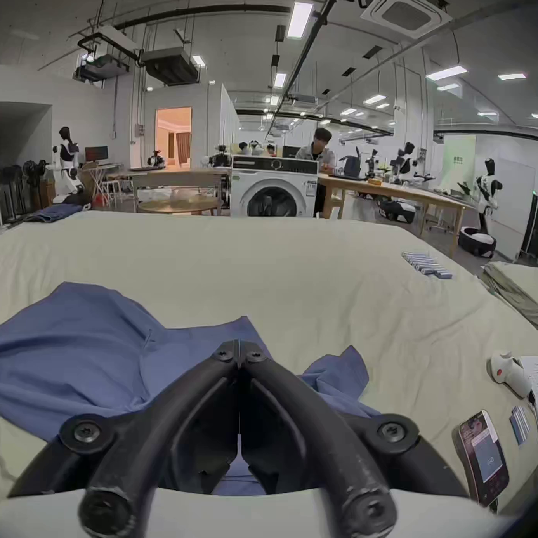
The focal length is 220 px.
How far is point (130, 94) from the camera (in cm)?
461.8
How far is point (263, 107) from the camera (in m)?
7.209
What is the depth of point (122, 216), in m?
0.955
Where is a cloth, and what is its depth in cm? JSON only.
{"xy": [53, 213], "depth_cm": 82.5}
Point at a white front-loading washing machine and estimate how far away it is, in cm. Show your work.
Position in the image: (268, 186)
Endpoints: (231, 185), (316, 189)
Span in pixels = sqrt((316 - 231)^2 + (189 - 185)^2) = 85 px
Actual span ≈ 58.1 cm
Depth = focal length * actual span / span in pixels = 220 * 58.1 / 85 = 150.4 cm
